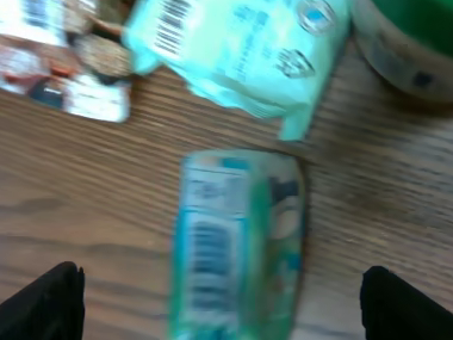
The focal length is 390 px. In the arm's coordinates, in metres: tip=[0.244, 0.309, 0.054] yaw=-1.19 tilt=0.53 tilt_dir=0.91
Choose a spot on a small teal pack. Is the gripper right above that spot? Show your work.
Small teal pack: at (236, 252)
Spot straight below the gripper: (240, 275)
Error right in the image ≈ -0.002 m
Error up in the image ≈ 0.006 m
Image right, in the arm's axes = (cos(yaw), sin(yaw)) = (cos(-1.19), sin(-1.19)) = (0.372, -0.928)
Image up, in the arm's axes = (-sin(yaw), cos(yaw)) = (0.928, 0.372)
Move = error right × image right + error up × image up = -0.002 × (0.372, -0.928) + 0.006 × (0.928, 0.372) = (0.005, 0.004) m
Goal = tip + move = (0.244, 0.309) + (0.005, 0.004) = (0.249, 0.313) m
Distance to move = √(0.005² + 0.004²) = 0.006 m
Lined up (within 0.02 m)? 0.006 < 0.02, so yes
